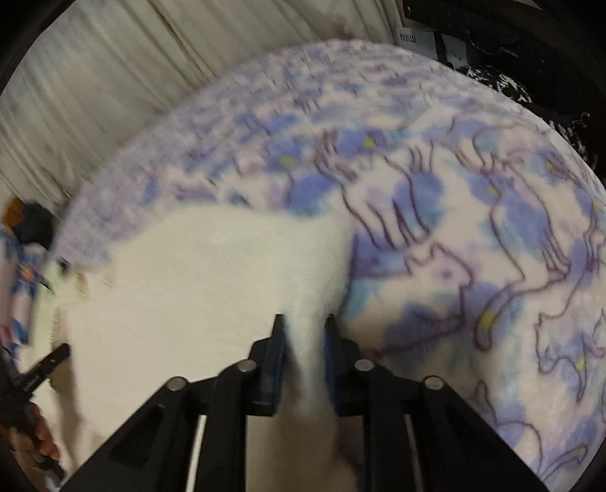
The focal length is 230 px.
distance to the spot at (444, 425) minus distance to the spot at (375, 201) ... -116 millimeters
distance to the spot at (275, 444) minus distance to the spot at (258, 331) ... -41 millimeters
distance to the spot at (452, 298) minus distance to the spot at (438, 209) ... -29 millimeters
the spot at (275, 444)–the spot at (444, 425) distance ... 81 millimeters
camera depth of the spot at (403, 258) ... 134 millimeters
